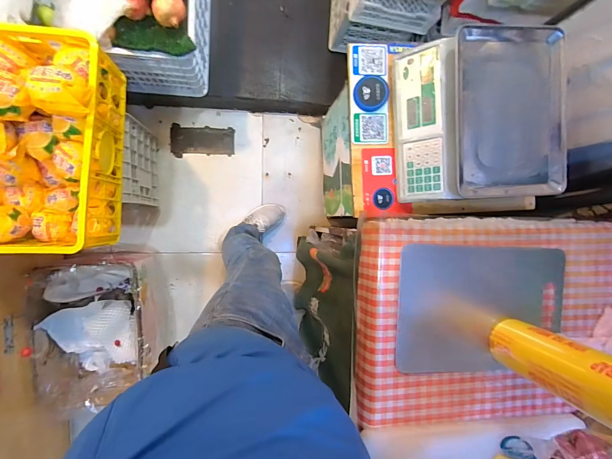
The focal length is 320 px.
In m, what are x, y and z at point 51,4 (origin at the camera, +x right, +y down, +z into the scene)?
(-0.759, -0.673, 0.956)

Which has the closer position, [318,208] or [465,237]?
[465,237]

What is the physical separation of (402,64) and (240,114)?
848 mm

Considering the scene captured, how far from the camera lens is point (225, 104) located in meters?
1.357

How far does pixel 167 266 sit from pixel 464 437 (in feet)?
4.025

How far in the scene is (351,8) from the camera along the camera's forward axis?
107.9 cm

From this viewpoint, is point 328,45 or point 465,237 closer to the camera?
point 465,237

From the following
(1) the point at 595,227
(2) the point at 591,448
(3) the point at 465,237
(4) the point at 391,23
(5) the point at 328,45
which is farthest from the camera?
(5) the point at 328,45

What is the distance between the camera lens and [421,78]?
69.3cm

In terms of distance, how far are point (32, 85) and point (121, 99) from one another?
10.41 inches

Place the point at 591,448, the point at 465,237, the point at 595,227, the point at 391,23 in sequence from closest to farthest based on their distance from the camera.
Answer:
the point at 591,448 < the point at 465,237 < the point at 595,227 < the point at 391,23

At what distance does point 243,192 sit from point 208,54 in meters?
0.556

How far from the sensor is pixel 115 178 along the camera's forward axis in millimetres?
958

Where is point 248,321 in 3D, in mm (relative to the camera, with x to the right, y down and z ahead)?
(-99, 158, 548)

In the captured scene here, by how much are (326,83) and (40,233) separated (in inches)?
45.64

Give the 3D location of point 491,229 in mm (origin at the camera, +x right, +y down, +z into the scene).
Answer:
(367, 0, 634)

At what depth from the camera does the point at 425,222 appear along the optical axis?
606 millimetres

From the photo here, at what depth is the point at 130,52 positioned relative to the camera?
943 millimetres

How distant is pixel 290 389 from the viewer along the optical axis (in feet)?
1.308

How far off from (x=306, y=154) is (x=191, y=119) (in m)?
0.513

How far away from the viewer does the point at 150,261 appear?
138.3 cm

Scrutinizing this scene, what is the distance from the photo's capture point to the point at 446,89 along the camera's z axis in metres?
0.659

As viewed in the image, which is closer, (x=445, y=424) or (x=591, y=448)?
(x=591, y=448)
